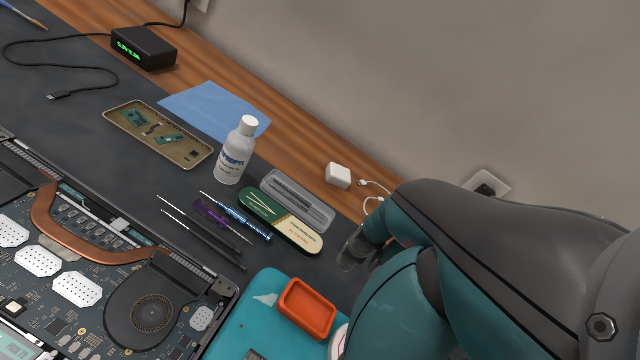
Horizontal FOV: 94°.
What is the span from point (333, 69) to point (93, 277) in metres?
0.58

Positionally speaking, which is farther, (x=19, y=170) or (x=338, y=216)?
(x=338, y=216)

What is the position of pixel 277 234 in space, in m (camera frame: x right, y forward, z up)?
(-0.064, 0.451, -0.082)

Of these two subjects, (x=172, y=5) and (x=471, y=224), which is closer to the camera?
(x=471, y=224)

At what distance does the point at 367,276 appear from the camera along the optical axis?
0.49 m

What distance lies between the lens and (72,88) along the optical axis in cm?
44.7

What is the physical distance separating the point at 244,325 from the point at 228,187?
21.3 centimetres

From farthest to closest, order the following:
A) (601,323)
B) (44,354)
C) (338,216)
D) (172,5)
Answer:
1. (172,5)
2. (338,216)
3. (44,354)
4. (601,323)

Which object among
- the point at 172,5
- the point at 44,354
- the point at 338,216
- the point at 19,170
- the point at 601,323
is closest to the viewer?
the point at 601,323

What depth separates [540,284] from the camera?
5.4 cm

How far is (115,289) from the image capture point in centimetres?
29.6

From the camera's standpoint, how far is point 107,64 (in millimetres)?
518

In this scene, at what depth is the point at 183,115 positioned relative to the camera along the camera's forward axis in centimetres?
52.3

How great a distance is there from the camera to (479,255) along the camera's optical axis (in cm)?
6.7

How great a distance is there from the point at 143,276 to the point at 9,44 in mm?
425

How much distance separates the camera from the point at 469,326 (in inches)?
2.50

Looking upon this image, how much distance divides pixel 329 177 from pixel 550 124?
460mm

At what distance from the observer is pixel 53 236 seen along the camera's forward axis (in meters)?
0.30

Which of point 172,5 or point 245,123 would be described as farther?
point 172,5

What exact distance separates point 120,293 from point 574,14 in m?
0.77

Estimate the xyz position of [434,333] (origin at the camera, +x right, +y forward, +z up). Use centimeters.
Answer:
(3.0, 7.9, -4.0)

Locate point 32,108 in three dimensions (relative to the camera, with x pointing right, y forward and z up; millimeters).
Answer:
(-379, 394, 94)

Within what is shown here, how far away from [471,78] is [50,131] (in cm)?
70.7
